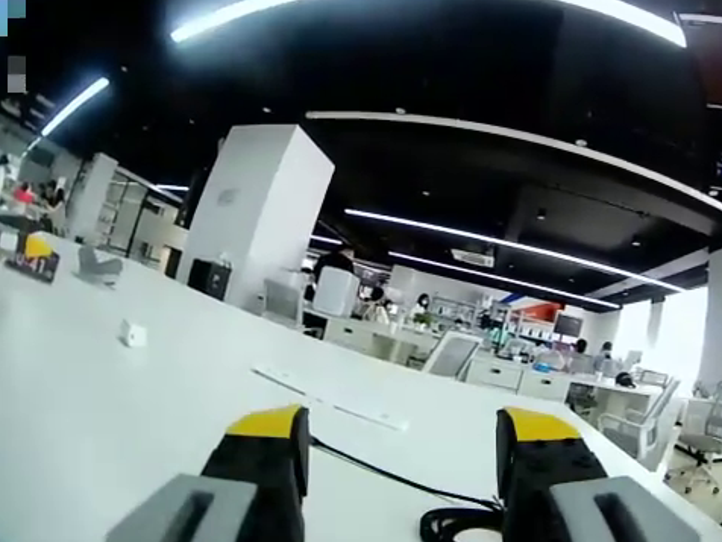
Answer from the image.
Depth to the point at (314, 328), please.

Roughly 2.86 metres.

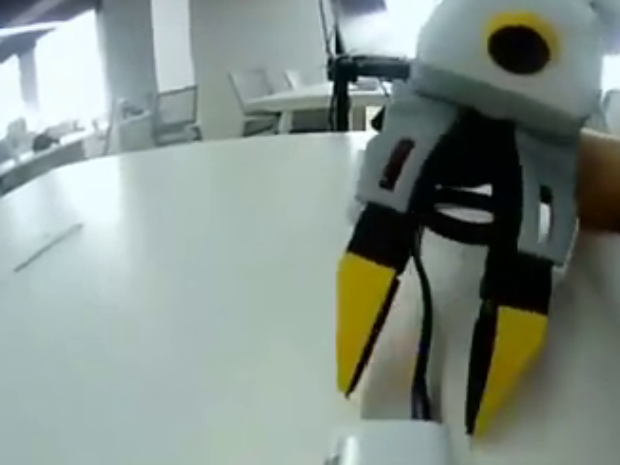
Depth to the point at (353, 376), please.

Roughly 0.15 metres.

